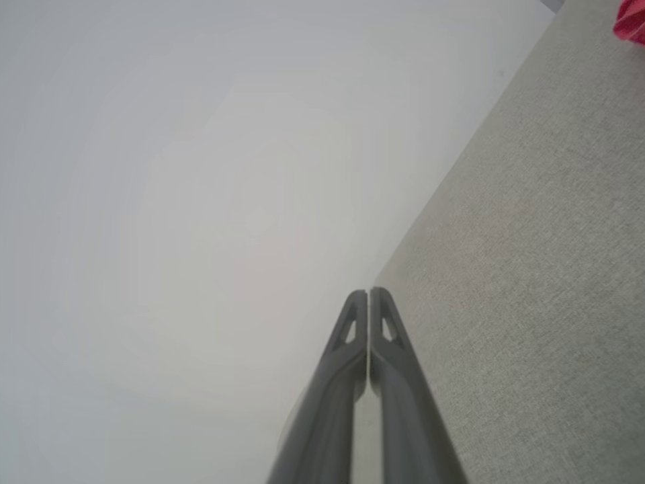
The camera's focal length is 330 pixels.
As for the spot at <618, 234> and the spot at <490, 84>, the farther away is the spot at <490, 84>.
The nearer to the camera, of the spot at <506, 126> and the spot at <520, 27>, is the spot at <506, 126>.
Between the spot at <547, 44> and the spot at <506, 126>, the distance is 9.5 centimetres.
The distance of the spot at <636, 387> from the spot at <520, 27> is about 55.5 centimetres.
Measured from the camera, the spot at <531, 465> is 16.0 centimetres away.
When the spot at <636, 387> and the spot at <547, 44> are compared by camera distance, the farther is the spot at <547, 44>.
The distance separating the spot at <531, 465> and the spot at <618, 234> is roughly 13.2 centimetres.
